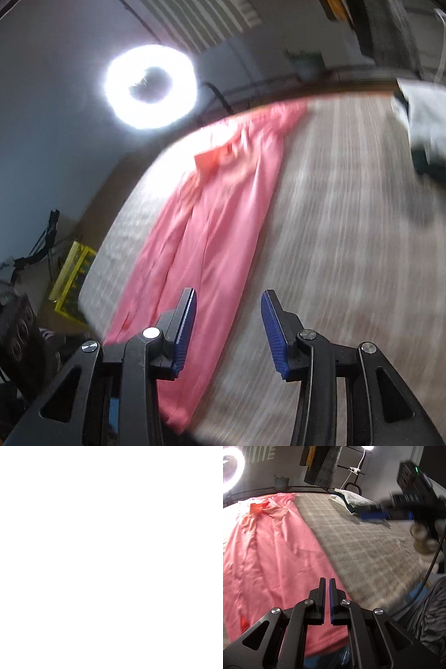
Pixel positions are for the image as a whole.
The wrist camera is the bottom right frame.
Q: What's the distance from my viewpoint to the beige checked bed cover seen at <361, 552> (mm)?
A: 282 mm.
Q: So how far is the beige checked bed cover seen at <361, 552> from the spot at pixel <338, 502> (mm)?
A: 337 mm.
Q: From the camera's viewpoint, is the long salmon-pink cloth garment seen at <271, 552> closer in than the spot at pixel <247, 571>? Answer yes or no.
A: No.
